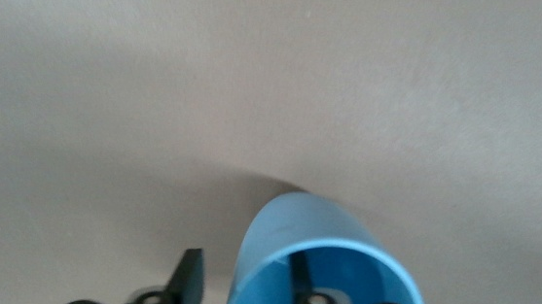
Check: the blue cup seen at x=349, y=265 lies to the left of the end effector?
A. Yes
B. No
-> B
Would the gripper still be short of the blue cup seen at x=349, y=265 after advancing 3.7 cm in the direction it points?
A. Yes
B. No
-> B
